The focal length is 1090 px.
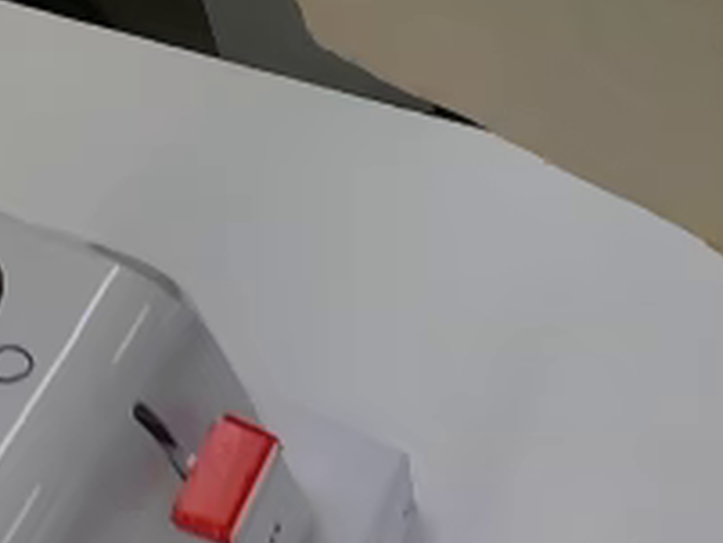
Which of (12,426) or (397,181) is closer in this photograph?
(12,426)

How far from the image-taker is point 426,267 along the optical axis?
579mm

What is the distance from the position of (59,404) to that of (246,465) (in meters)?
0.062

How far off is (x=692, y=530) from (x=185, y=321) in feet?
0.899

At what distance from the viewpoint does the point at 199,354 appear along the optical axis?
336 millimetres

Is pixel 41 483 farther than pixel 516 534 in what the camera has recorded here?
No

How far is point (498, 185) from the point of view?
600mm

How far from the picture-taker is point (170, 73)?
2.230 feet

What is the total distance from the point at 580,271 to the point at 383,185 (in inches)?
4.75

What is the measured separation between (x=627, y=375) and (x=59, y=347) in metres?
0.314

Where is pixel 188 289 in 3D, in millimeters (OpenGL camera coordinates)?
(-94, -10, -594)

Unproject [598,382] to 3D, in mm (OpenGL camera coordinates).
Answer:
(114, -53, -531)

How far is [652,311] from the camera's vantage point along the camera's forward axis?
547mm

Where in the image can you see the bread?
[584, 19]

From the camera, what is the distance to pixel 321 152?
2.066 ft

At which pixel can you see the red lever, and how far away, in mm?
(221, 480), 323 mm

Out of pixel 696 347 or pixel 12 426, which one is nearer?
pixel 12 426

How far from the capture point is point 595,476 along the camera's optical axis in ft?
1.664

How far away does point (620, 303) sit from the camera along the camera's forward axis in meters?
0.551
